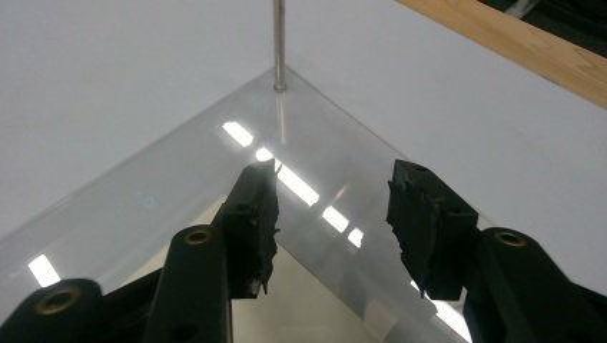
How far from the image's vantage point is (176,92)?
0.197 metres

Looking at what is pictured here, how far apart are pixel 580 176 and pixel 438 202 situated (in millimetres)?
162

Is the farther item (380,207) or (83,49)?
(83,49)

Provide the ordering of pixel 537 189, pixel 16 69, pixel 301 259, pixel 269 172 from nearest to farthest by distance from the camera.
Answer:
pixel 269 172, pixel 301 259, pixel 537 189, pixel 16 69

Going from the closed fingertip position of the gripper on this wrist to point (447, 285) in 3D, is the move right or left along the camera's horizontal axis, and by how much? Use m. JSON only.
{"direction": "right", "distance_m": 0.027}

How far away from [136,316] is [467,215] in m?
0.075

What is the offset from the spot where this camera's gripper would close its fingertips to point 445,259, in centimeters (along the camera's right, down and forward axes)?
(2.6, 1.5, -3.8)

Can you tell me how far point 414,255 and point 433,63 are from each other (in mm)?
180

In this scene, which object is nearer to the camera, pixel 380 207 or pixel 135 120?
pixel 380 207

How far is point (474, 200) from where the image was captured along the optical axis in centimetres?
16.7

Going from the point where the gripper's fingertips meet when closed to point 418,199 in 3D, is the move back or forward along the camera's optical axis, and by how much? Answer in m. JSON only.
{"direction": "back", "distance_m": 0.030}

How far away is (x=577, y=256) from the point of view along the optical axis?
153 mm

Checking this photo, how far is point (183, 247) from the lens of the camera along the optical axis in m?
0.066

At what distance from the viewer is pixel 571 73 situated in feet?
0.827

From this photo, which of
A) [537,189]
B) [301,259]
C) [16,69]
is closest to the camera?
[301,259]

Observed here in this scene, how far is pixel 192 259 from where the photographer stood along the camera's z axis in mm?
62

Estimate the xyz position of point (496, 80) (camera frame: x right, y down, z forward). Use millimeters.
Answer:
(134, -63, 215)

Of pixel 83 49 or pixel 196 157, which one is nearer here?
pixel 196 157

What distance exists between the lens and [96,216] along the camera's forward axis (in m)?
0.153

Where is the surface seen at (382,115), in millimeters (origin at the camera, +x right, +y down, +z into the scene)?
(50, -35, 195)

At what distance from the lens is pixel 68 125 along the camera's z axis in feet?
0.591

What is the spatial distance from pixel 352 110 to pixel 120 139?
0.138 metres

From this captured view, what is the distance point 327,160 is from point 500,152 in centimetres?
10.4

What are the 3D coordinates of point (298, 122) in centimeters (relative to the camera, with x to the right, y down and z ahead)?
(-0.3, -3.0, 18.9)

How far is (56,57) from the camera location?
0.684 ft

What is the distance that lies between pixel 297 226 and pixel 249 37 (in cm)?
14.9

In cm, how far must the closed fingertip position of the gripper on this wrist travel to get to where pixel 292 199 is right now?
5.3
